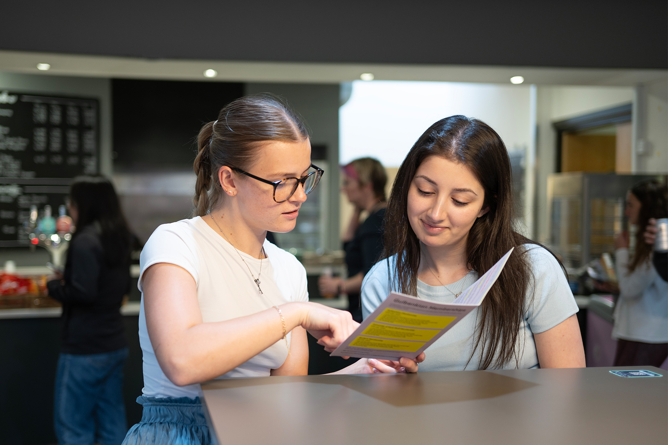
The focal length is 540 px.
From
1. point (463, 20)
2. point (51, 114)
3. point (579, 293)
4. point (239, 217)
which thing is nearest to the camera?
point (239, 217)

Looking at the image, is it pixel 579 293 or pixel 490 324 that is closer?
pixel 490 324

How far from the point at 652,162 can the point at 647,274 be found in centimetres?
115

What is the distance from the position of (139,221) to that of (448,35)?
4.01 m

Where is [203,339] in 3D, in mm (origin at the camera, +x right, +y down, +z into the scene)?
(-220, 198, 910)

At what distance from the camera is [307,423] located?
0.73m

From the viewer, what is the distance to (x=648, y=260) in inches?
120

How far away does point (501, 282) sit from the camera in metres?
1.35

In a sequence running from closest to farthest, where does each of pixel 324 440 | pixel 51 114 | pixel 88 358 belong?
pixel 324 440 < pixel 88 358 < pixel 51 114

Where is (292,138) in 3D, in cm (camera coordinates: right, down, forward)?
(-9, -19, 120)

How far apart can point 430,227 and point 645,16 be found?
2984 millimetres

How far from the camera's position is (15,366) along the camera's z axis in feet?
10.7

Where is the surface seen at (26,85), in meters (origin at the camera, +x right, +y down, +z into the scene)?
(-2.99, -1.34, 5.25)

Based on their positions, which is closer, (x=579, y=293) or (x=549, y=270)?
(x=549, y=270)

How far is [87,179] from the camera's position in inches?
115

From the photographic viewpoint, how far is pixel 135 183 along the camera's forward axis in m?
5.81

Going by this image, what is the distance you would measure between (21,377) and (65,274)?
96cm

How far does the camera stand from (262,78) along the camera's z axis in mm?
3439

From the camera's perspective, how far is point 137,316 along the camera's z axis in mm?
3504

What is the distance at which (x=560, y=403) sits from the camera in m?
0.83

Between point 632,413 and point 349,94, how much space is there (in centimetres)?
549

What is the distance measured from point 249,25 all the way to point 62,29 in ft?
3.36

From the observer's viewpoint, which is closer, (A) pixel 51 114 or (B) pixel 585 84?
(B) pixel 585 84
